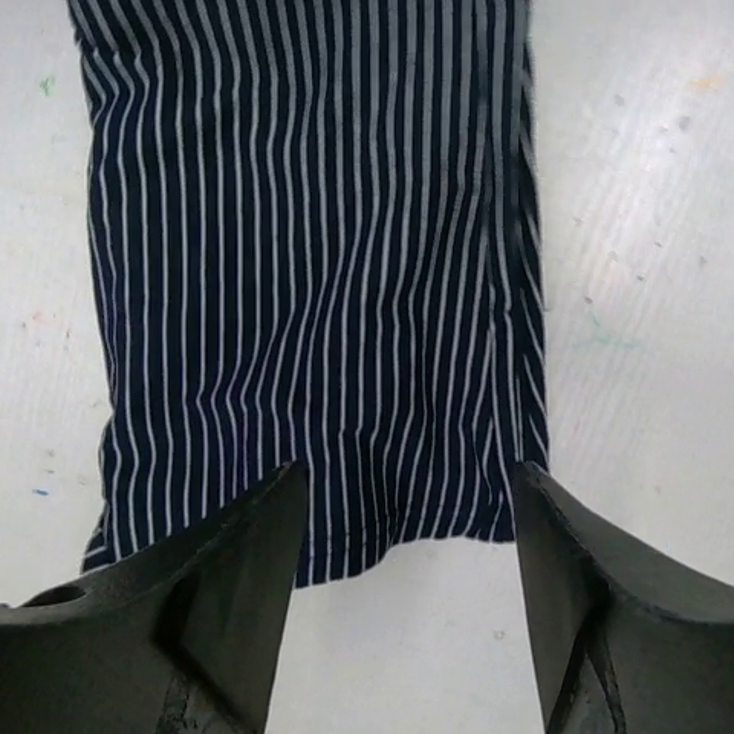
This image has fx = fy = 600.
How far forward of the tool tip is the underwear near (314, 276), along the tool axis? Use centimeters. Roughly 9.4 centimetres.
What's the left-right separation from the fingertips to the underwear near (314, 276)? Use centimeters. 3.9 centimetres to the left.
